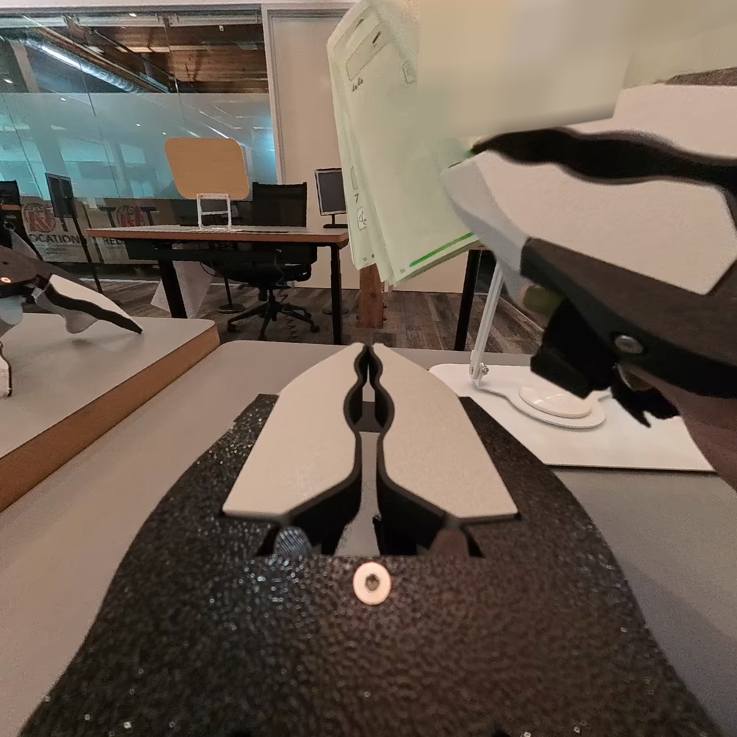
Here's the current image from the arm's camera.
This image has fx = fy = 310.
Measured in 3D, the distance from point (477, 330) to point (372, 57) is 2.48 meters.
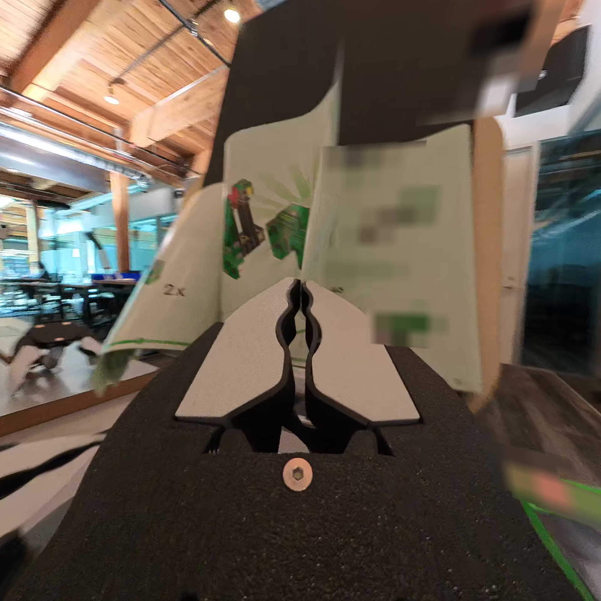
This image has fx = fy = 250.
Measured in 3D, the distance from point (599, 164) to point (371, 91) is 4.05 meters.
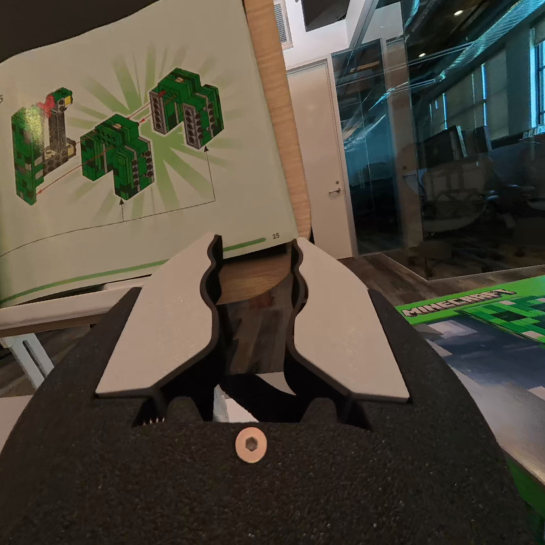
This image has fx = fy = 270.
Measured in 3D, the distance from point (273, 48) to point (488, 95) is 5.67 meters.
